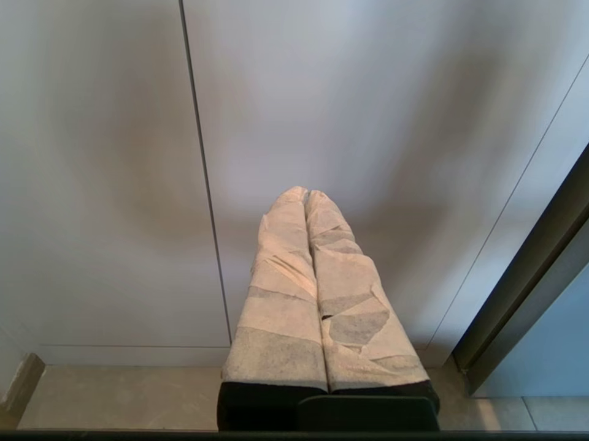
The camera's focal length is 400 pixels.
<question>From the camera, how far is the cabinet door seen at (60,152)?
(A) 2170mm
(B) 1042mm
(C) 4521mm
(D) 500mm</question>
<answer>(D)</answer>
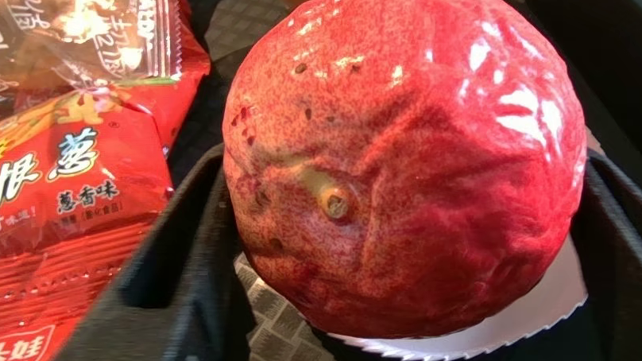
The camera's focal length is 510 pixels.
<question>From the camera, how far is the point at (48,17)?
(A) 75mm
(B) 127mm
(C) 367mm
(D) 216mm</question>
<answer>(D)</answer>
